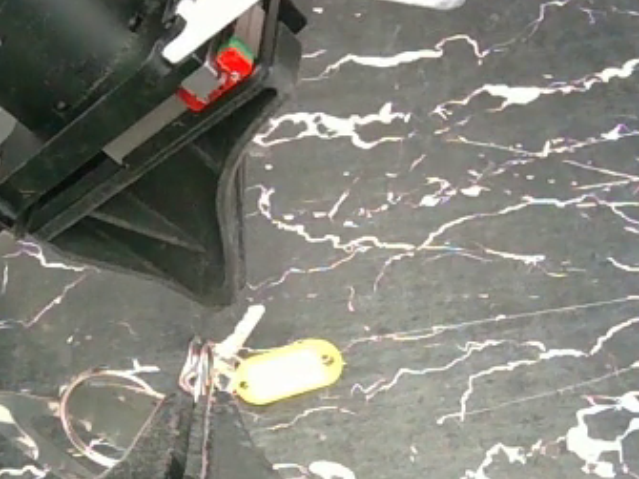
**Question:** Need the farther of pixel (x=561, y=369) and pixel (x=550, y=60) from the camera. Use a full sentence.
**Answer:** Between pixel (x=561, y=369) and pixel (x=550, y=60), the one lying at greater depth is pixel (x=550, y=60).

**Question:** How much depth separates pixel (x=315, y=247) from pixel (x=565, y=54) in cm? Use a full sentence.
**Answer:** How much farther pixel (x=565, y=54) is than pixel (x=315, y=247) from the camera: 7.1 cm.

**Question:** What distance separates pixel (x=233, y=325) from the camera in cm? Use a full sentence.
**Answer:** From the lens, pixel (x=233, y=325) is about 37.7 cm away.

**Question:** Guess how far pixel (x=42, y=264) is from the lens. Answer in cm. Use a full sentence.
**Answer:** The camera is separated from pixel (x=42, y=264) by 38.9 cm.

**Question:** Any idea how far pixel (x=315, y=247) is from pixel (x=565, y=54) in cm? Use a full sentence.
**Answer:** Between pixel (x=315, y=247) and pixel (x=565, y=54), the distance is 18.4 cm.

